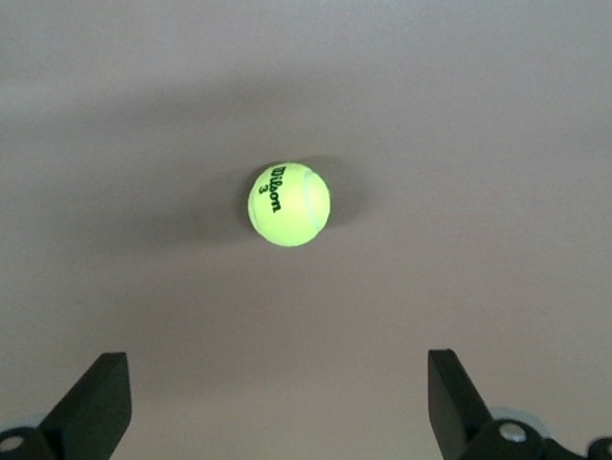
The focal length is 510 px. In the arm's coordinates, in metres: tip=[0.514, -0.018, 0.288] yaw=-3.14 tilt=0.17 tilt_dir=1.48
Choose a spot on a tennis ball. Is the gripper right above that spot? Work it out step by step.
Tennis ball: pixel (288, 199)
Going straight down, the gripper lands at: (302, 147)
Gap right in the image: about -0.010 m
Gap up in the image: about -0.028 m
Image right, in the arm's axes = (cos(yaw), sin(yaw)) = (cos(-3.14), sin(-3.14)) = (-1.000, -0.002)
Image up, in the arm's axes = (-sin(yaw), cos(yaw)) = (0.002, -1.000)
Move = gap right * image right + gap up * image up = -0.010 * (-1.000, -0.002) + (-0.028) * (0.002, -1.000) = (0.010, 0.028) m
Target = tip + move = (0.514, -0.018) + (0.010, 0.028) = (0.524, 0.010) m
Distance to move = sqrt(0.010^2 + 0.028^2) = 0.030 m
Lined up (within 0.02 m)? 0.030 >= 0.02, so no
